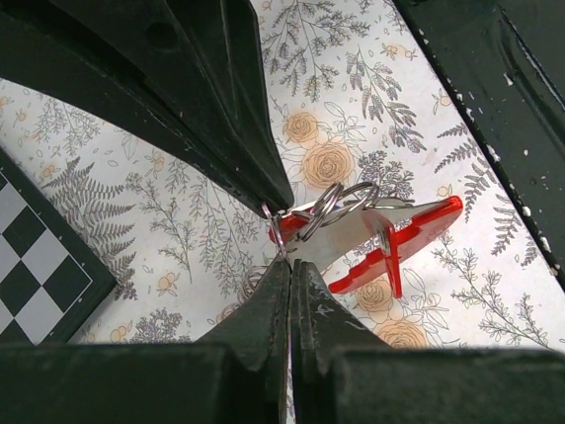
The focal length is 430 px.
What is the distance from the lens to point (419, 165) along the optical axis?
31.6 cm

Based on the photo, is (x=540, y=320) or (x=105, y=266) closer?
(x=540, y=320)

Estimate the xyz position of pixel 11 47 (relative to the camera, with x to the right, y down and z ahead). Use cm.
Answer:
(-6.3, -3.8, 10.1)

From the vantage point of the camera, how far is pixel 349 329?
0.085m

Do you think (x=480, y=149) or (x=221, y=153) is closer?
(x=221, y=153)

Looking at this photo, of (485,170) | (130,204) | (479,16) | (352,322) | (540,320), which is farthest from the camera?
(130,204)

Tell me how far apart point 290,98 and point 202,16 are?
0.755 feet

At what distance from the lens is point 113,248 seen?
1.240ft

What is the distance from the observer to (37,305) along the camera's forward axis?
36.2cm

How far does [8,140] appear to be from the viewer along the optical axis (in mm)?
451

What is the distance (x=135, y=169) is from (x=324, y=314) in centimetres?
33.7

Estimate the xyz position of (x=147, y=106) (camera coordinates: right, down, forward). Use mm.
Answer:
(-38, -30, 123)

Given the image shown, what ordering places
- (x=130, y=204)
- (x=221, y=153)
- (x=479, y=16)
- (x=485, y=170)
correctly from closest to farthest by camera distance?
(x=221, y=153)
(x=485, y=170)
(x=479, y=16)
(x=130, y=204)

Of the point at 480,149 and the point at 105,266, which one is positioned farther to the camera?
the point at 105,266

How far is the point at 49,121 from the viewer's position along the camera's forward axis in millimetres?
441

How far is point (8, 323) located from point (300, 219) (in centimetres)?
32.6

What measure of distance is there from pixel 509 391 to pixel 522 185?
30.2 cm

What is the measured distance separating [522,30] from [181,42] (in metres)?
0.307

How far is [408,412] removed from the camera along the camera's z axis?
0.030 meters

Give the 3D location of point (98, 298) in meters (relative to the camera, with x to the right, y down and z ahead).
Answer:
(-0.149, 0.071, 0.349)

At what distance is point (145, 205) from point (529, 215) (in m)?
0.306

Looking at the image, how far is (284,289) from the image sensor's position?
0.370ft

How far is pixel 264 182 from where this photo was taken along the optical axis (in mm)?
149
